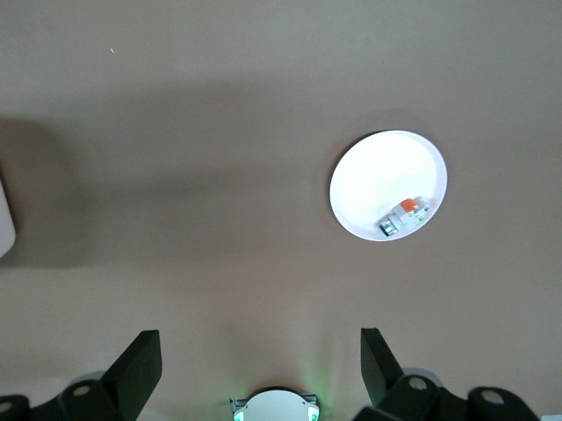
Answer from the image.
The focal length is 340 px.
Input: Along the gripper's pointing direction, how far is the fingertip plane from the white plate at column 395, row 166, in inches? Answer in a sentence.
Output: The approach-axis offset between the TCP and the white plate at column 395, row 166 is 15.0 inches.
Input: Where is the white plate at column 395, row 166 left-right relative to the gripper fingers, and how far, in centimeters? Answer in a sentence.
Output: The lateral move that lines the hand up with the white plate at column 395, row 166 is 19.2 centimeters right.
